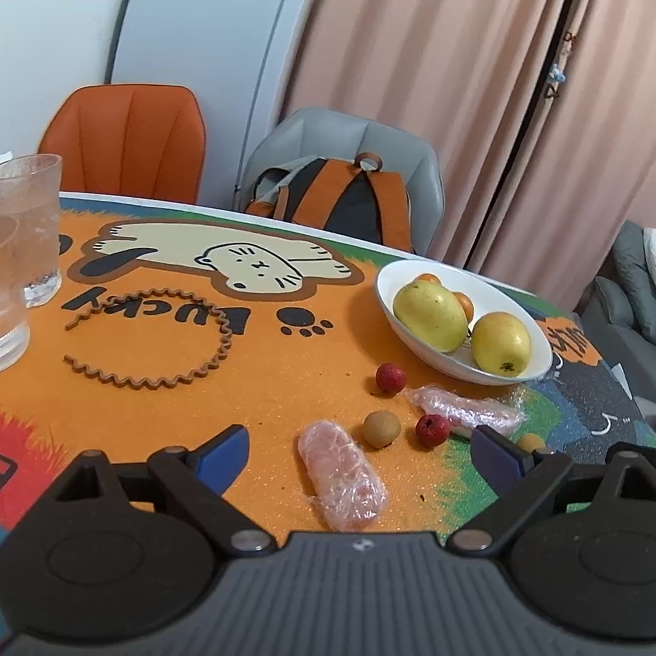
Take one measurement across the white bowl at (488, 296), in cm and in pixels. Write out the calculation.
Real size ≈ 19.6 cm
Edge pixels: (376, 277), (544, 373)
Apparent size = sqrt((544 - 376)^2 + (373 - 277)^2) = 193 px
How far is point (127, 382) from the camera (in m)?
0.23
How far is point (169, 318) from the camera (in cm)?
30.1
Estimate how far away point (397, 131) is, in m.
0.86
